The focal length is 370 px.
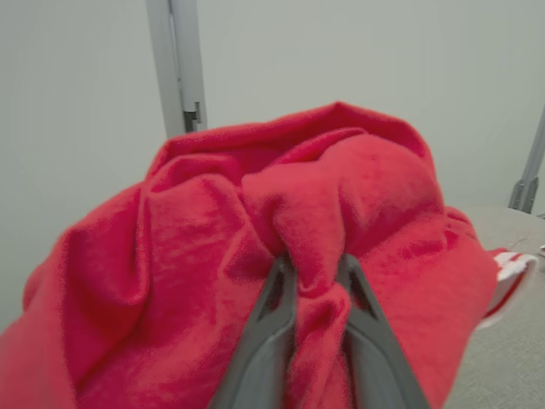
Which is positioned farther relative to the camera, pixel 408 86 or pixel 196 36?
pixel 408 86

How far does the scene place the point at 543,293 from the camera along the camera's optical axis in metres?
0.35

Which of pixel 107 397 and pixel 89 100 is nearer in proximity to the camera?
pixel 107 397

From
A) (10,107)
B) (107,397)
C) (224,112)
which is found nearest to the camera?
(107,397)

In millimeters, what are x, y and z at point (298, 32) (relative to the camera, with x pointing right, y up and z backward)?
(45, 291, -645)

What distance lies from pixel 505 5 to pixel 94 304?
1009 millimetres

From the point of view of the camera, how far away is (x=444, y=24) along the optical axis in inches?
29.31

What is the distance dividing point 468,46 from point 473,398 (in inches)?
31.38

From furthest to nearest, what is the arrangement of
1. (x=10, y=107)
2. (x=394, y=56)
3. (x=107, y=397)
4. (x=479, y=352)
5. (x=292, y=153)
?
(x=394, y=56) → (x=10, y=107) → (x=479, y=352) → (x=292, y=153) → (x=107, y=397)

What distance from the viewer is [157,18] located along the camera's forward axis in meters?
0.57

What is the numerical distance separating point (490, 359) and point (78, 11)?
0.63 metres

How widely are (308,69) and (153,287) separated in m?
0.64

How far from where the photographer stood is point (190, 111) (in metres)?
0.64

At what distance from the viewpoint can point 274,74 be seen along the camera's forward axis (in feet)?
2.16

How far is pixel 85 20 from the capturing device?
54.0 centimetres

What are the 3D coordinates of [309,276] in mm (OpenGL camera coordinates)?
(9, -18, -88)

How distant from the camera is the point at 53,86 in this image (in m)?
0.55

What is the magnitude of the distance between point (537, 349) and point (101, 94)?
63.0 centimetres

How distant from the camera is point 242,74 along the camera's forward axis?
64.0cm

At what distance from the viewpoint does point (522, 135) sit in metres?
0.98

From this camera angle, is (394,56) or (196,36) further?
(394,56)

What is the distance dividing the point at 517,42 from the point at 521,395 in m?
0.91

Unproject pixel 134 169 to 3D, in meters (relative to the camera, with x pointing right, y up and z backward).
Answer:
(-0.222, 0.055, -0.636)
